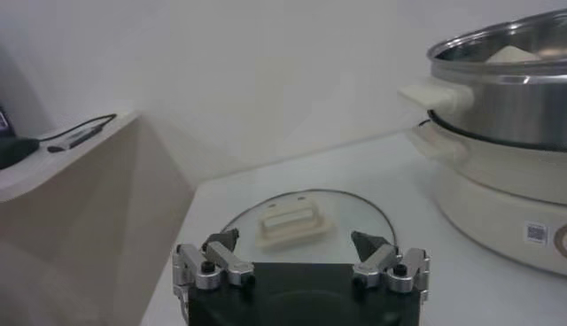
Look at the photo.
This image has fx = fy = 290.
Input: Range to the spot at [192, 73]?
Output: 59.6 centimetres.
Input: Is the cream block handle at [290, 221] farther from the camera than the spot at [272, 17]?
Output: No.
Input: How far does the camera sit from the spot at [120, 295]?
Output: 85.6 centimetres.
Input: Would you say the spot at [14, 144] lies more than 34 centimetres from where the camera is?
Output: Yes.
